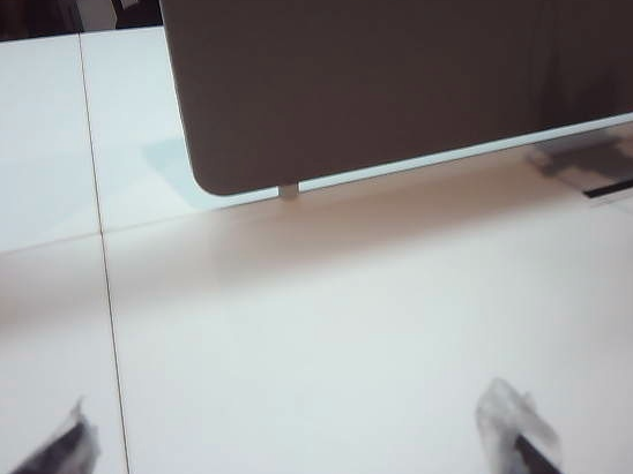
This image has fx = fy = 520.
<question>Can you tell how much farther the camera is from the surface at (269, 188) than from the surface at (402, 444)? No need to be exact.</question>
<answer>Approx. 22 cm.</answer>
<question>In three-dimensional space, how far apart are the surface at (402, 444) and the surface at (269, 188)? No need to be exact.</question>
<answer>Approx. 32 cm.</answer>
<question>What's the depth to the surface at (282, 181)? No need to be exact.</question>
<answer>Approx. 58 cm.</answer>
<question>Which is the far one, the surface at (526, 127) or the surface at (96, 389)?</question>
<answer>The surface at (526, 127).</answer>
